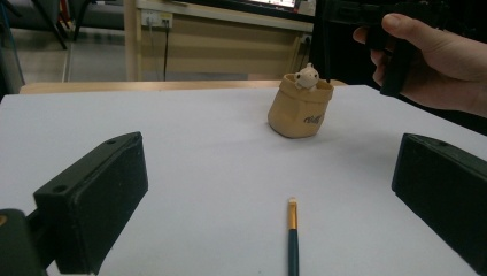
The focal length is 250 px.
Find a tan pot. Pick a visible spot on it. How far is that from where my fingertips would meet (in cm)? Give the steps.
Where the fingertips would meet: pixel (265, 142), depth ~ 11.2 cm
Tan pot: pixel (298, 108), depth ~ 34.5 cm
Ahead = object depth - fingertip depth = 34.5 - 11.2 = 23.3 cm
Right of the fingertips ~ 6.5 cm
Down from the fingertips ~ -4.3 cm
Total distance = sqrt(ahead**2 + right**2 + down**2) = sqrt(23.3**2 + 6.5**2 + (-4.3)**2) = 24.6 cm
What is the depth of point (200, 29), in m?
1.575
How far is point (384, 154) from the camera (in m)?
0.377
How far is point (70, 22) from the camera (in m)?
3.285
